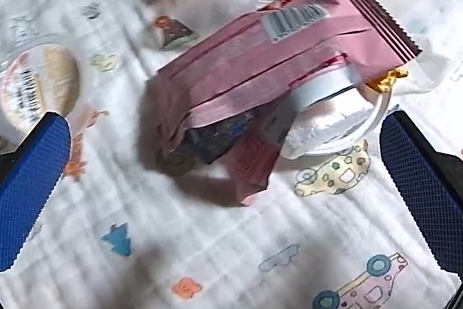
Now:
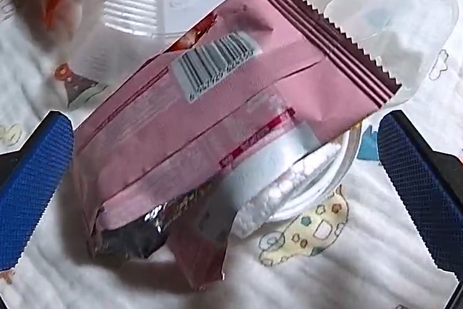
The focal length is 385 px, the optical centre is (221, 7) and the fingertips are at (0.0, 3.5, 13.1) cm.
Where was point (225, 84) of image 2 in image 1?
[301, 33]
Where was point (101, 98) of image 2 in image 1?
[190, 46]
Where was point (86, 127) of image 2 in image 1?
[180, 60]
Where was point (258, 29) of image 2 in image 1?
[328, 3]
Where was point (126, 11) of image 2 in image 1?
out of view
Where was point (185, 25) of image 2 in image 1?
out of view
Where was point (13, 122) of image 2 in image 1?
[111, 53]
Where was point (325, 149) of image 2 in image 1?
[362, 102]
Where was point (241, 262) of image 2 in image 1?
[279, 189]
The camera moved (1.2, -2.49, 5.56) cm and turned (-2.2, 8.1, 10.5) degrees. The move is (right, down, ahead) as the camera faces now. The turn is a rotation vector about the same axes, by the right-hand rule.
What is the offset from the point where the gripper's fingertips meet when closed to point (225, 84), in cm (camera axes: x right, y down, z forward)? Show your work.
Same point in image 1: (301, 33)
Lens distortion: small
With the camera's turn undone = (301, 33) rotated by (2.2, -8.1, -10.5) degrees = (248, 8)
Parallax in y = 8 − 84 = -76 px
Pixels from centre = 8 − 7 = 1 px
Depth = (focal length × move down − pixels from centre × move ahead) / parallax = (385 × (-2.49) − 1 × 5.56) / (-76) = (-958.65 − 5.56) / (-76) = -964.21 / (-76) = 12.7 cm
Right of the camera = (x − centre x) × depth / focal length = (225 − 221) × 12.7 / 385 = 0.1 cm
Down from the camera = (y − centre y) × depth / focal length = (84 − 7) × 12.7 / 385 = 2.5 cm
Offset = (right, down, depth) − fingertips = (0.1, 2.5, 12.7) − (0.0, 3.5, 13.1) = (0.1, -1.0, -0.4) cm
Between the fingers? yes
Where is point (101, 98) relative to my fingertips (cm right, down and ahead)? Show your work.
Same point in image 1: (190, 46)
Lens distortion: too large to triangulate
Depth by eye ≈ 18.8 cm
Right of the camera ≈ -6.2 cm
Down from the camera ≈ 4.7 cm
Offset = (right, down, depth) − fingertips = (-6.2, 4.7, 18.8) − (0.0, 3.5, 13.1) = (-6.2, 1.2, 5.7) cm
Between the fingers? no
